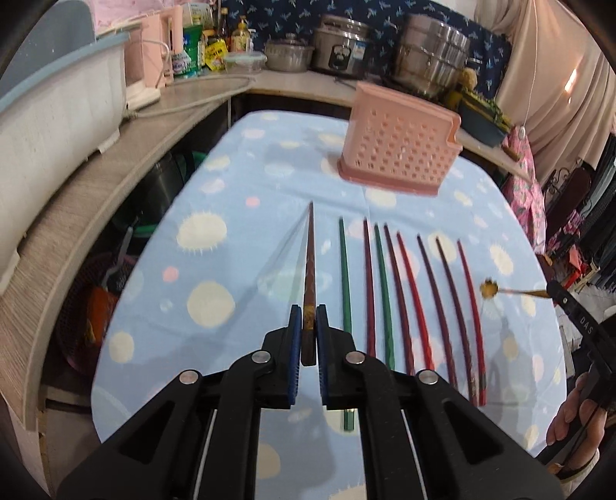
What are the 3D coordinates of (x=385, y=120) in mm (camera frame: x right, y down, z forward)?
(103, -173, 271)

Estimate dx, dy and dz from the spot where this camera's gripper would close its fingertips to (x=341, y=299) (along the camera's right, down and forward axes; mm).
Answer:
(34, 15, 102)

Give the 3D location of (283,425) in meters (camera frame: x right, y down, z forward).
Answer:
(-0.020, 0.144, 0.153)

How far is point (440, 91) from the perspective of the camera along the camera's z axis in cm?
62.8

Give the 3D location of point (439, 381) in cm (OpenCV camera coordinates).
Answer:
(4.0, 4.1, 5.7)

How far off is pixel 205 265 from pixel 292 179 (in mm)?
182

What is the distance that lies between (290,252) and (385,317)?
12.3 cm

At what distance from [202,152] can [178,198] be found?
44.8 centimetres

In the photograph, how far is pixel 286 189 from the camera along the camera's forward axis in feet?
1.057

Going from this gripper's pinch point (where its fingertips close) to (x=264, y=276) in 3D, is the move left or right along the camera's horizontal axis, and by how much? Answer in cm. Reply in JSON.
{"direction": "left", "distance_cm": 4.4}

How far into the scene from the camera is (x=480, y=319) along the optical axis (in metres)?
0.235

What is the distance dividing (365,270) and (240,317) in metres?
0.142

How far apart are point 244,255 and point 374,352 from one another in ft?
0.539

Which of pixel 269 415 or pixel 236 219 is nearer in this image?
pixel 269 415

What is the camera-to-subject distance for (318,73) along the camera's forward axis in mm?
736

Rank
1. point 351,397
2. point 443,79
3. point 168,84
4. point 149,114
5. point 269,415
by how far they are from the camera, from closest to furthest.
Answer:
point 351,397 → point 269,415 → point 149,114 → point 168,84 → point 443,79

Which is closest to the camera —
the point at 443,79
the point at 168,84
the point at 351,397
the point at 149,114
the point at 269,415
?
the point at 351,397

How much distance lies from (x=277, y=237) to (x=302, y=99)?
49.2 centimetres

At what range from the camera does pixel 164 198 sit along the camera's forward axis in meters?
0.477

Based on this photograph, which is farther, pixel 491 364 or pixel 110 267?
pixel 110 267

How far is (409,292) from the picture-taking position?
24.8cm

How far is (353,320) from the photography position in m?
0.221

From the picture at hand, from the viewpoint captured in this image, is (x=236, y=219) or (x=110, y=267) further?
(x=110, y=267)

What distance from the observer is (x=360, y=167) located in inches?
13.25

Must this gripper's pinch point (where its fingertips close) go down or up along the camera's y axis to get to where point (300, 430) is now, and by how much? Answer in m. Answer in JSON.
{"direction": "down", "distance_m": 0.114}

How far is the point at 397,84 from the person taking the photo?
68.3 cm

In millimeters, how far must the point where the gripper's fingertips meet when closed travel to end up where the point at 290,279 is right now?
110
